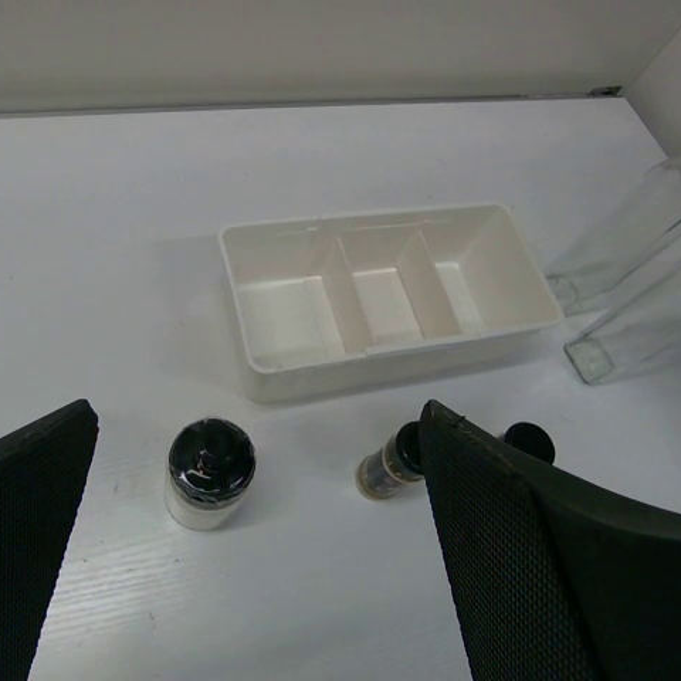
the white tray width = 6.1 inches
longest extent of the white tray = 11.4 inches
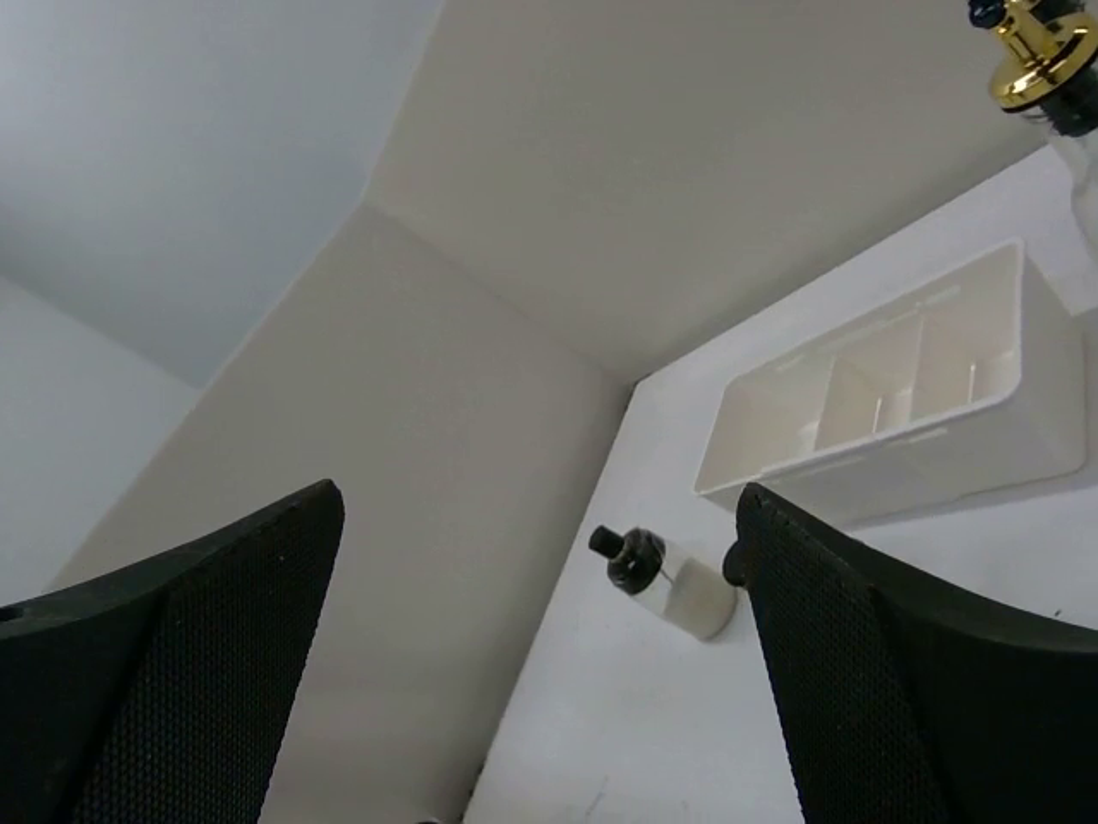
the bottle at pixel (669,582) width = 2.4 inches
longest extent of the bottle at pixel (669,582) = 5.8 inches
